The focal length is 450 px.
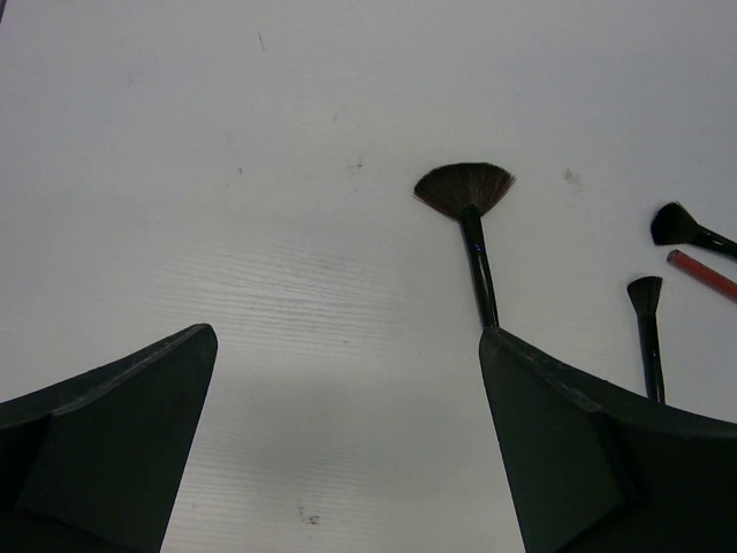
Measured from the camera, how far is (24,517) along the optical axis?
0.226 ft

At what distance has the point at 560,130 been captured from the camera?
404 mm

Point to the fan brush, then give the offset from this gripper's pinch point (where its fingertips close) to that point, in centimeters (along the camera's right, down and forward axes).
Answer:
[466, 190], offset (9.0, -9.3, 21.9)

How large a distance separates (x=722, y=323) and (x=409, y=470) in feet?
1.037

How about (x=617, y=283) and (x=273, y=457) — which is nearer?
(x=273, y=457)

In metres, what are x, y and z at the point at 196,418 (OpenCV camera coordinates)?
(-0.051, 0.041, 0.135)

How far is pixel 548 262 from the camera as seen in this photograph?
383mm

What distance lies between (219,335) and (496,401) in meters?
0.245

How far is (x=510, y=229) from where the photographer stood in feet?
1.250

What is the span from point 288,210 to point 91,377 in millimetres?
267

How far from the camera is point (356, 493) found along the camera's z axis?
0.329m

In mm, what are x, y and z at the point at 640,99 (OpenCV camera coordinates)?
(264, -175, 424)

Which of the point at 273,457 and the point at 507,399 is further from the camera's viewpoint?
the point at 273,457

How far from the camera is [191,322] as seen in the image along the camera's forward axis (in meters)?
0.328

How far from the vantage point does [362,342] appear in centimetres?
34.6

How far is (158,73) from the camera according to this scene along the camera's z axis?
351 millimetres

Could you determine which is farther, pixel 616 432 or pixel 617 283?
pixel 617 283

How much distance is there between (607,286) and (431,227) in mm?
165
